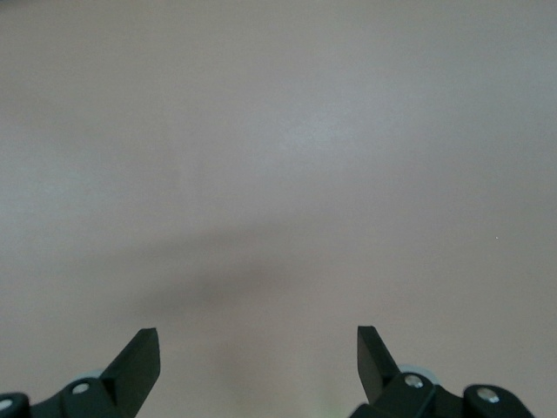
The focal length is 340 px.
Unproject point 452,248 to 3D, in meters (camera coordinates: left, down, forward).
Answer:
(-0.328, 0.073, 0.641)

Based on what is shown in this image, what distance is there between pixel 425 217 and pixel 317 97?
0.303m

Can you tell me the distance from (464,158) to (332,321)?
398 mm

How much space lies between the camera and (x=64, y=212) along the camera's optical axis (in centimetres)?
63.8

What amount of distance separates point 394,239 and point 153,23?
23.93 inches

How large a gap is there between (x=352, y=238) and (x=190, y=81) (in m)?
0.423

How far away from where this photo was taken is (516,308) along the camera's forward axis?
25.01 inches

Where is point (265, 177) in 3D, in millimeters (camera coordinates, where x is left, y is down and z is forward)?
(28, -62, 637)

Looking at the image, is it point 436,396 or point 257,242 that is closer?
point 436,396

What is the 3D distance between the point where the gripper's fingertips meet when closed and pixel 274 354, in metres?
0.553

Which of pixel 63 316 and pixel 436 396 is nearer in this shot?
pixel 436 396

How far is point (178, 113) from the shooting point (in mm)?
628

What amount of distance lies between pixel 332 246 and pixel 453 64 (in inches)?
15.83

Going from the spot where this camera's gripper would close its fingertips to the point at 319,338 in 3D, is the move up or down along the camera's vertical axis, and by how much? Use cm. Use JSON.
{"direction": "down", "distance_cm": 18.8}

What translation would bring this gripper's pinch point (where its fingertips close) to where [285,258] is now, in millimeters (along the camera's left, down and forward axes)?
(-21, 33, 488)

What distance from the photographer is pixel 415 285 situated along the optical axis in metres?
0.646

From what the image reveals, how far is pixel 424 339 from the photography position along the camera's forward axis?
0.655m

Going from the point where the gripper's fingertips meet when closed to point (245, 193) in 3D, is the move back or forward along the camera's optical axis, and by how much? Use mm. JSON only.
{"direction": "forward", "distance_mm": 480}

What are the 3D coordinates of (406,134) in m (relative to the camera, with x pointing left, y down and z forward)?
(-0.234, -0.140, 0.622)

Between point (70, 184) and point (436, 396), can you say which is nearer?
point (436, 396)

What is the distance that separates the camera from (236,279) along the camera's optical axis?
25.56 inches

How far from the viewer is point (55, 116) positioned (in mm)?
626

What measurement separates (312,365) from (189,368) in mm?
247

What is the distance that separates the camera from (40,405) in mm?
104

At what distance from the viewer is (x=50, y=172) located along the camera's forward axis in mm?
633
